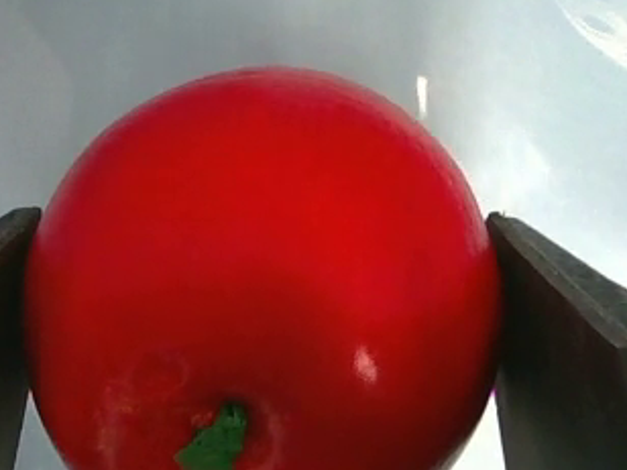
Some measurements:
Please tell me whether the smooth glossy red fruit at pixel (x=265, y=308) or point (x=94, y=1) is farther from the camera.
point (x=94, y=1)

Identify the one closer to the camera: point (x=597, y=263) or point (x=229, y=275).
point (x=229, y=275)

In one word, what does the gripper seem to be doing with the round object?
Grasping

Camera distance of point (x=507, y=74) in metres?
0.185

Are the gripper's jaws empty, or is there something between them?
There is a round red object between the jaws.

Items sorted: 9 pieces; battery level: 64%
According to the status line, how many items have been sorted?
9 pieces

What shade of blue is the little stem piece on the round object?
It's green, not blue.

